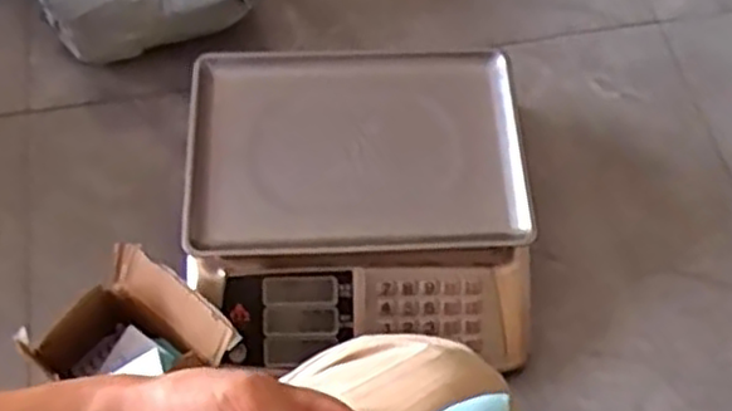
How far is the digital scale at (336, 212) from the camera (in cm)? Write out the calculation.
Opposite edges: (182, 216), (536, 218)
Physical size ≈ 36.9 cm
Apparent size = √((536 - 182)² + (218 - 216)²) = 354 px
Focal length ≈ 850 px
Distance = focal length · physical size / apparent size = 850 · 36.9 / 354 = 88.6 cm
